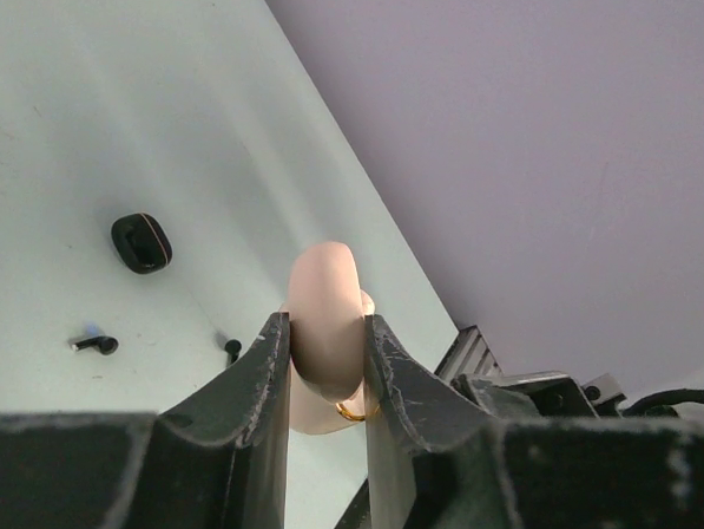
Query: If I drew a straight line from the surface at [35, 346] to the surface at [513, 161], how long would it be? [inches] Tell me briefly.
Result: About 25.9 in apart.
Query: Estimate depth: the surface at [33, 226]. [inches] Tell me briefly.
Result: Close to 15.2 in.
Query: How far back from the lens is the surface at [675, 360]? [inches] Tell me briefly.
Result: 29.9 in.
